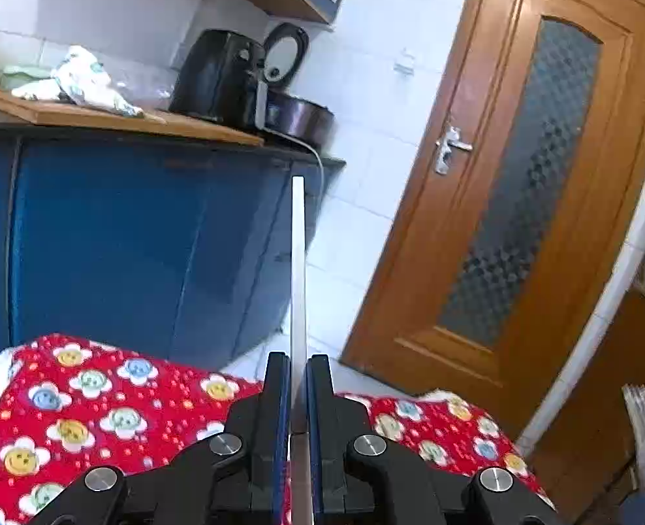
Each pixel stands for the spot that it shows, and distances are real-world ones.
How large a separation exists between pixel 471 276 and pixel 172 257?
1.07 metres

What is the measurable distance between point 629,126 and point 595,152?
0.624 feet

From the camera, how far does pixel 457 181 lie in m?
1.38

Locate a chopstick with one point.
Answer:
(298, 270)

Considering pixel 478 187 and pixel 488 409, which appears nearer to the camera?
pixel 478 187

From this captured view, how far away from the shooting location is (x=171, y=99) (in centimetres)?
107.7

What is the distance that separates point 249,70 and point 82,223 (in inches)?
28.60

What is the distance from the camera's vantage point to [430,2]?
129.5 cm

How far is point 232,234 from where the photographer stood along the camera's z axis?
1.05m

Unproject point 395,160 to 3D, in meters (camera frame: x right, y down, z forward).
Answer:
(0.279, -0.382, 1.472)

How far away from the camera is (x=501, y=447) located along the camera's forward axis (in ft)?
1.46

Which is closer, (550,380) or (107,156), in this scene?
(107,156)

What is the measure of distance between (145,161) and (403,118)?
105.8cm

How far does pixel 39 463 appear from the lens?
21.8cm

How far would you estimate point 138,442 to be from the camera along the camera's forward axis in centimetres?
29.0

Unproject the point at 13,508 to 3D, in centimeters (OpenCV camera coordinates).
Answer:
(-20.6, 16.8, 17.3)

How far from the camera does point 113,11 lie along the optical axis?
867mm
